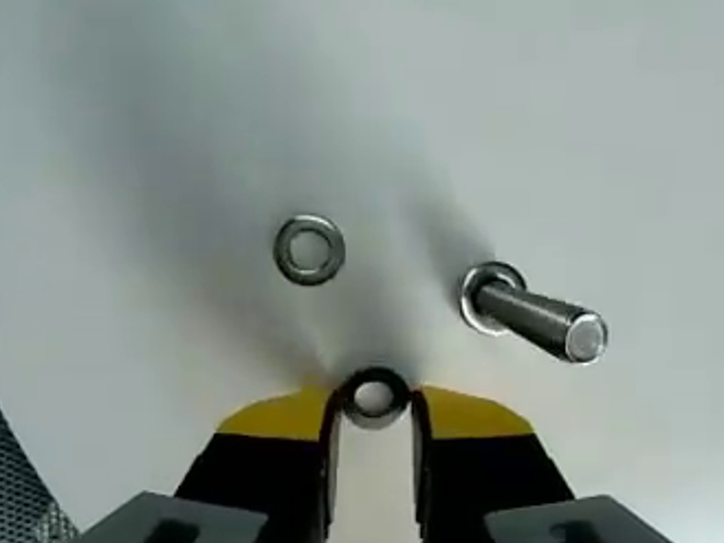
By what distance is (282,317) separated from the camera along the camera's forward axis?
129 millimetres

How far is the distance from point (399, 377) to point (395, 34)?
0.098m

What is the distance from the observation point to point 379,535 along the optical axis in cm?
13.5

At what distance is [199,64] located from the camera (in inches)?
4.81

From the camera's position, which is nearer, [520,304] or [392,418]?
[520,304]

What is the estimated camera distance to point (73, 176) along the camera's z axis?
124 millimetres

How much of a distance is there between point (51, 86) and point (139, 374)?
99mm

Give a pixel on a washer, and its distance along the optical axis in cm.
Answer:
(373, 399), 12.8 cm

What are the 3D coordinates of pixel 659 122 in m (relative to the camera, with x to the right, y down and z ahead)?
(0.100, -0.045, 0.126)

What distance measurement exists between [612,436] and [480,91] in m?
0.121

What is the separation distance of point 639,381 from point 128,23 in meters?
0.204

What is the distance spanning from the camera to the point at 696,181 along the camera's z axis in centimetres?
12.8

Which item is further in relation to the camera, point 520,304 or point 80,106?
point 80,106

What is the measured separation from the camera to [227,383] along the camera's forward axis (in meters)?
0.130

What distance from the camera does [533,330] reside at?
0.082 m

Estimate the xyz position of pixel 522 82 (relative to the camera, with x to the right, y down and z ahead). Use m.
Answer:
(0.049, -0.055, 0.125)

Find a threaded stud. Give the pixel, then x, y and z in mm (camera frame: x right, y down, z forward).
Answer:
[535, 315], at (32, 9, 83)

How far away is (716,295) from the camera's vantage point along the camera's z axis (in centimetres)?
13.2
